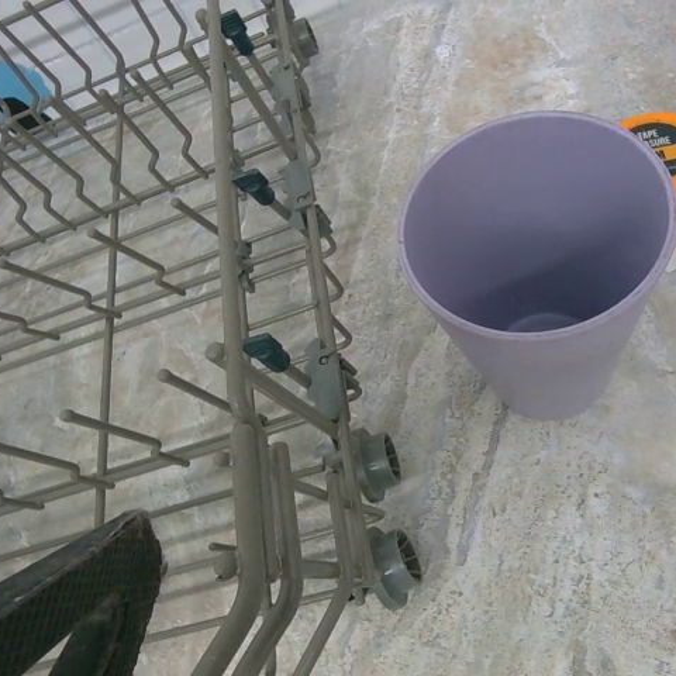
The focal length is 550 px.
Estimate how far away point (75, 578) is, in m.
0.07
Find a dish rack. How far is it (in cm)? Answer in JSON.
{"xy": [99, 280], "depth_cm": 39.5}
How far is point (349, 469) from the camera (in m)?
0.21
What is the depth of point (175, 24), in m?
0.47
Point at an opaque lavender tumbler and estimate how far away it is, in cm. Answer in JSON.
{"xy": [540, 224], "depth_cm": 23.1}
